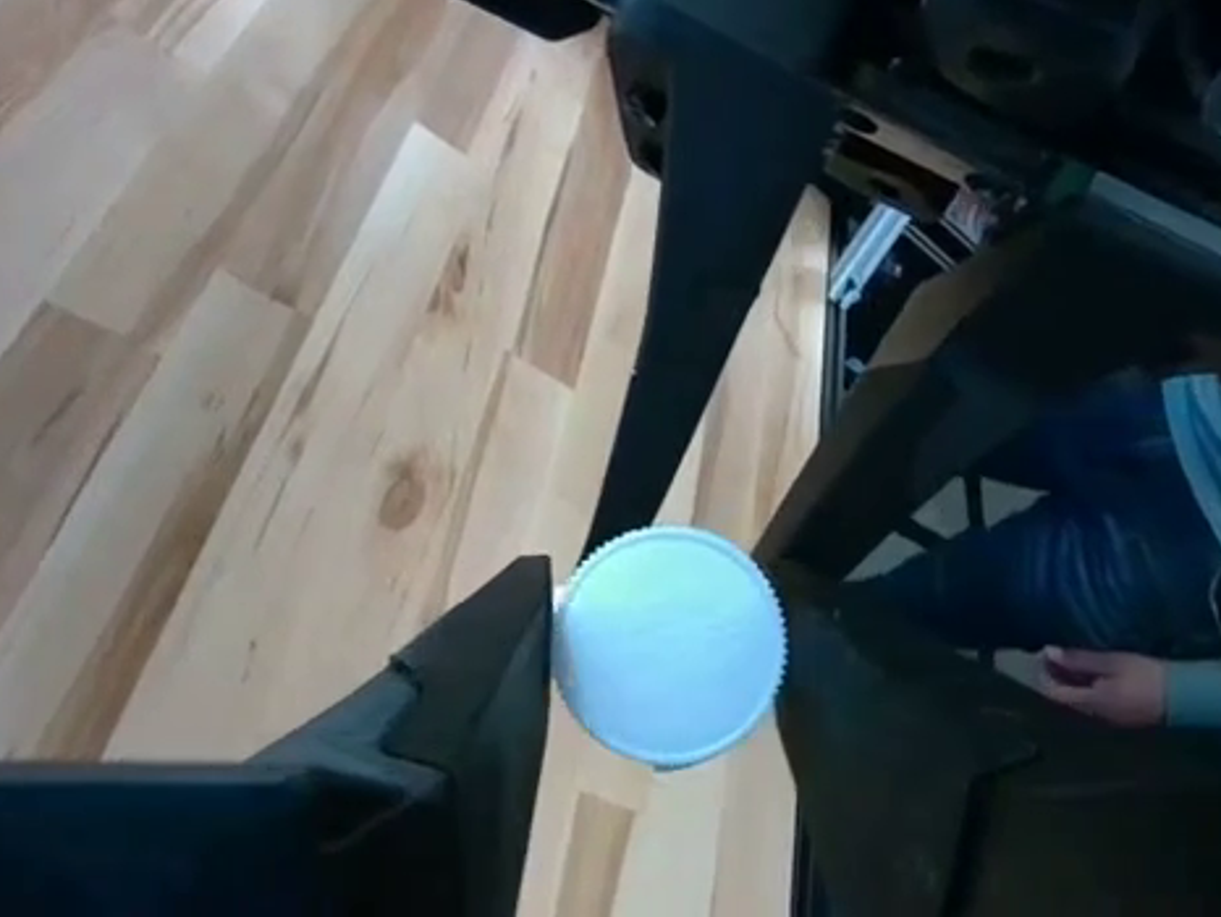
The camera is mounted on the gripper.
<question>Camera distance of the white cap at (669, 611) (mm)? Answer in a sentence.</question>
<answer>The range from the camera to the white cap at (669, 611) is 91 mm.</answer>
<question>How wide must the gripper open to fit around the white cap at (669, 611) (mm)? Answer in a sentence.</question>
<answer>The true width of the white cap at (669, 611) is 25 mm.</answer>
